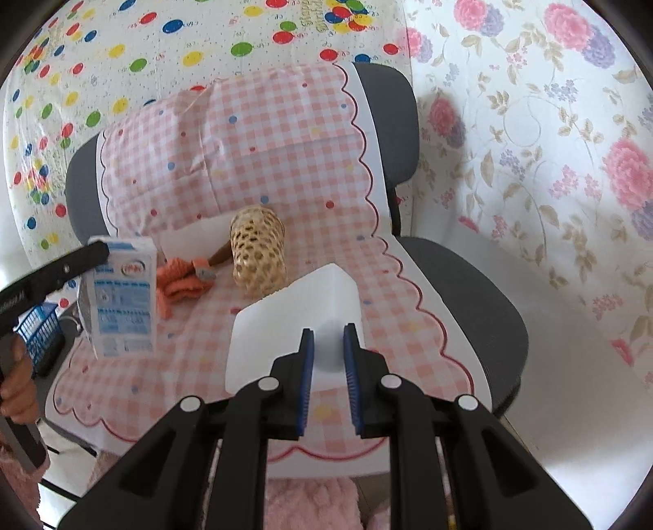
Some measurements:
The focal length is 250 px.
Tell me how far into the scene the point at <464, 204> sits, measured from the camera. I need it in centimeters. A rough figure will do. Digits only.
56
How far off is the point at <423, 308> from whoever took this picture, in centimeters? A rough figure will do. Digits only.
28
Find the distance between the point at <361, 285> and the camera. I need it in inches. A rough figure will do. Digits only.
13
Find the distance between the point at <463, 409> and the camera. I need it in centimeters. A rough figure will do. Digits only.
6
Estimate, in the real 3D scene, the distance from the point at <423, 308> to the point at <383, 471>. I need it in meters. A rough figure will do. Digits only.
0.18
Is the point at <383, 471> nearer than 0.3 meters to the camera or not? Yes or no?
yes
